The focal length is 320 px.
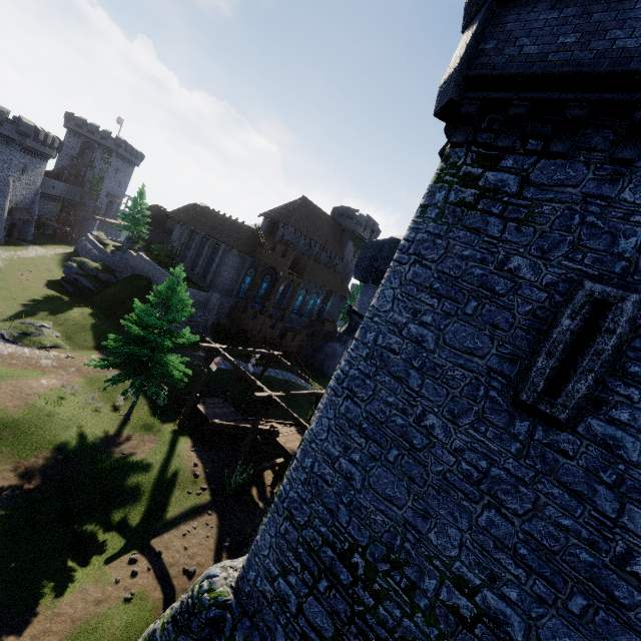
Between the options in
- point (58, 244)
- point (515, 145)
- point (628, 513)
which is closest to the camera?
point (628, 513)

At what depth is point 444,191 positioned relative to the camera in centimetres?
735

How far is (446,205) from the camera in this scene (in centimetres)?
727

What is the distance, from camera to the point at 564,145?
6004 mm

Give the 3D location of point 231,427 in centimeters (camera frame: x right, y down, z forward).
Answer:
(-594, 715, 2148)

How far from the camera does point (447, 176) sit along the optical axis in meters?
7.36

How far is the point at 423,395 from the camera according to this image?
689cm

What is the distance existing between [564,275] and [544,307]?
0.66 metres

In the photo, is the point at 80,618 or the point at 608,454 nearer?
the point at 608,454

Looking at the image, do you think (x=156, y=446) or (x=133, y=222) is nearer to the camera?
(x=156, y=446)

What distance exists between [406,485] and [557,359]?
151 inches

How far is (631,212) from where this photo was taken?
214 inches

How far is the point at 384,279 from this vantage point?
802 cm

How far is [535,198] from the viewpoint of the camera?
6.28m

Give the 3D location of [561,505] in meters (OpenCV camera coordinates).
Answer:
(4.02, 3.08, 5.35)

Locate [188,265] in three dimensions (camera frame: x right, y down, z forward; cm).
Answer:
(-1761, -730, 4284)

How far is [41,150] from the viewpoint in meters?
47.6

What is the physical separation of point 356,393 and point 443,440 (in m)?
2.18

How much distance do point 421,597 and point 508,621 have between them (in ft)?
4.95

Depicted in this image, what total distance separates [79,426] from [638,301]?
25.1 metres

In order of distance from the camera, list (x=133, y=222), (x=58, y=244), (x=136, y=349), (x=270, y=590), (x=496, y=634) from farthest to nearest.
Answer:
(x=58, y=244), (x=133, y=222), (x=136, y=349), (x=270, y=590), (x=496, y=634)

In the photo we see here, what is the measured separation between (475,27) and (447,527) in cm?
1035

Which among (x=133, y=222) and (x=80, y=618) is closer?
(x=80, y=618)
